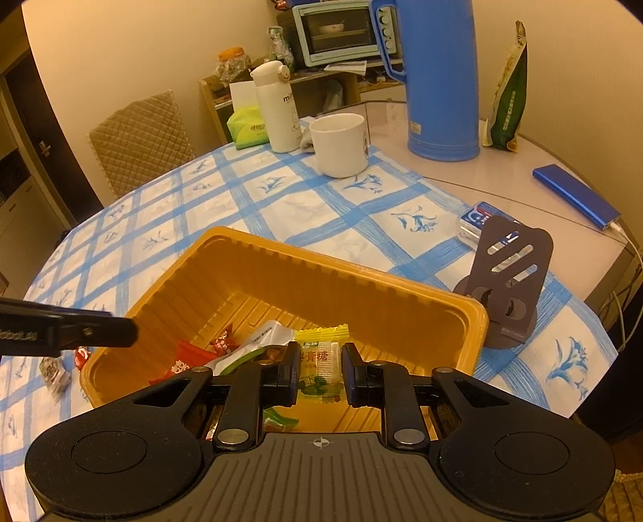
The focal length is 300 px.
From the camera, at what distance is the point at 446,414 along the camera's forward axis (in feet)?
0.230

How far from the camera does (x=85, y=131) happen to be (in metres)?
0.987

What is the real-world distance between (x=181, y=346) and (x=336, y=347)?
181 mm

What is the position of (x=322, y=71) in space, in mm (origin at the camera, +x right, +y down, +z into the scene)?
(7, -838, 1016)

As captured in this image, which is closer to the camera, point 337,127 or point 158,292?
point 158,292

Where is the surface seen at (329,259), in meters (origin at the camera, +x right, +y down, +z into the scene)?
(0.006, -0.013, 0.230)

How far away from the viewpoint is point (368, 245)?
1.085 feet

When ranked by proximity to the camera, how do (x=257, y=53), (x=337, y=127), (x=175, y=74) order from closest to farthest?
(x=337, y=127) < (x=175, y=74) < (x=257, y=53)

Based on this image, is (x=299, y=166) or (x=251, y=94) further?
(x=251, y=94)

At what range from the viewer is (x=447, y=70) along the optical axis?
0.337 metres

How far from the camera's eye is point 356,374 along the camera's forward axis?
99mm

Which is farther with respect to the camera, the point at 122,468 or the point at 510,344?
the point at 510,344

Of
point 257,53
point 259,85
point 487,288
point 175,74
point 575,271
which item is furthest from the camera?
point 257,53

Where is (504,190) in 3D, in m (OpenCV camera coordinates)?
(0.264, -0.125, 0.361)

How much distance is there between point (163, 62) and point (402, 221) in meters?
1.368

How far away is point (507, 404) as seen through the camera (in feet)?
0.205

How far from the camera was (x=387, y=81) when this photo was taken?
44.45 inches

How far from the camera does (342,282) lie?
0.223 m

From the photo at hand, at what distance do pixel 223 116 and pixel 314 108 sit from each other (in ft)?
2.000

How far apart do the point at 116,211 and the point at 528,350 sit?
798mm

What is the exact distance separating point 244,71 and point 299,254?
118.0 cm

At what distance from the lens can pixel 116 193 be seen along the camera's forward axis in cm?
108.1

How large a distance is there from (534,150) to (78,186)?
351.2 cm
